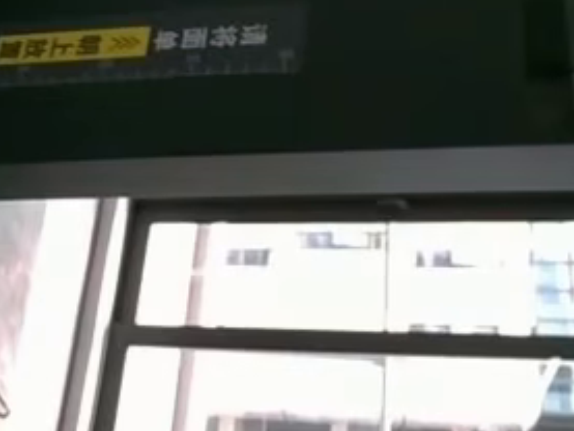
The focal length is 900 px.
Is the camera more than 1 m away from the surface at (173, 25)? nope
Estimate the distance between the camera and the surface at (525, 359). 3.44 m
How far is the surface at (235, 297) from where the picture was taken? 3.70 m
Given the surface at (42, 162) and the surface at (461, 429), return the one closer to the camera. the surface at (42, 162)
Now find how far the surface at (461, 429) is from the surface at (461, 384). 0.18 m
